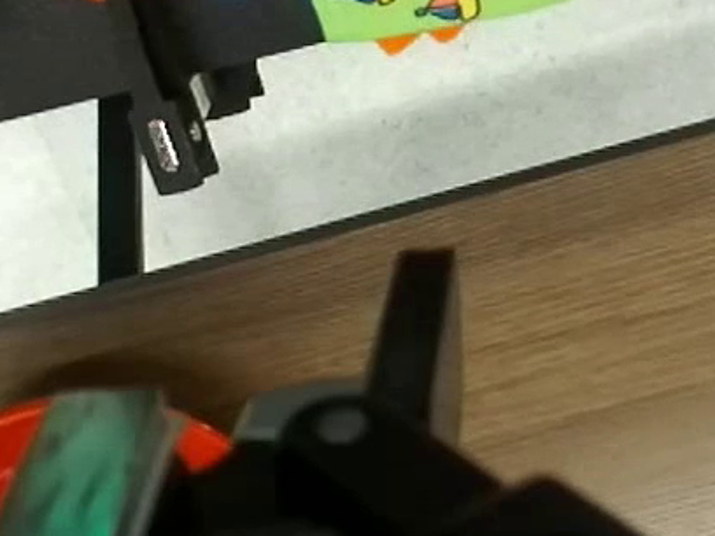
- nearer item, the spot at pixel (635, 309) vs the spot at pixel (279, 119): spot at pixel (635, 309)
- camera-to-spot at pixel (507, 27) distance (feet): 4
- proximity winner the spot at pixel (21, 335) vs the spot at pixel (32, 274): spot at pixel (21, 335)
